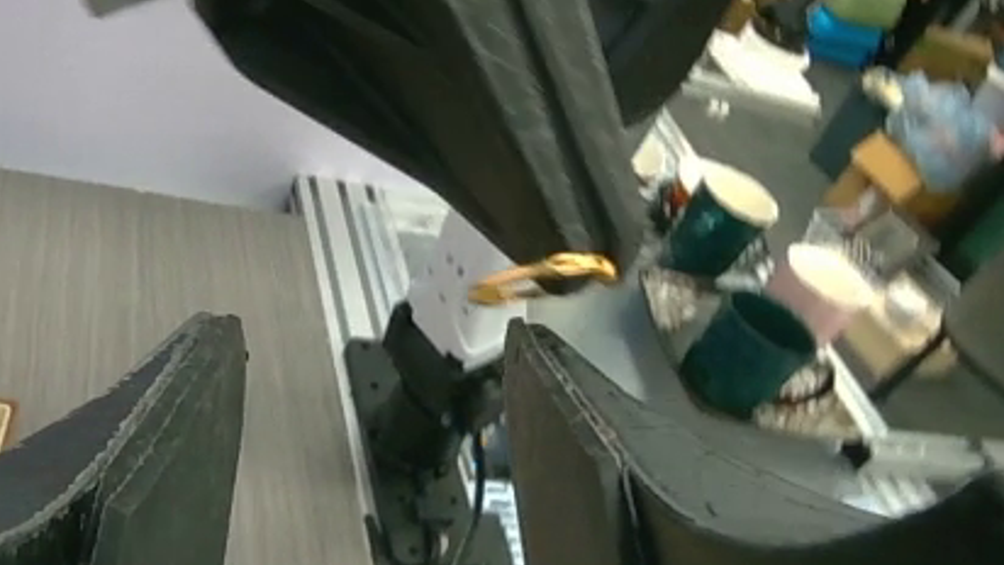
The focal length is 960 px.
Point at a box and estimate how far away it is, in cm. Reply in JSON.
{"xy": [880, 169], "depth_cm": 331.0}
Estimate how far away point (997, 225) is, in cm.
327.0
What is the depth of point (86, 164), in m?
0.852
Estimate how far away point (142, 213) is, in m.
0.803
